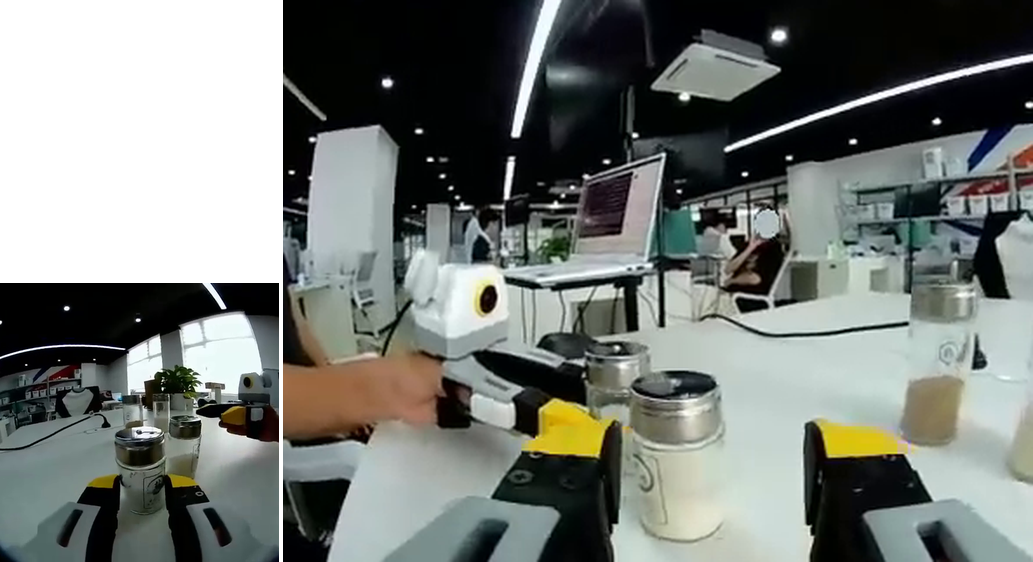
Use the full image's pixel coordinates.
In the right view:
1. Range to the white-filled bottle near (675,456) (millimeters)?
148 millimeters
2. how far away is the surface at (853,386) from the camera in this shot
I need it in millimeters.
334 millimeters
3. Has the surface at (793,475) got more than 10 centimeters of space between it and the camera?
yep
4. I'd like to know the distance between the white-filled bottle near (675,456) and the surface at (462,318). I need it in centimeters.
17.6 centimeters
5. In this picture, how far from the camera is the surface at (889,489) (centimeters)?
5.9 centimeters
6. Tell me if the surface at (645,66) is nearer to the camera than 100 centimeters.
yep
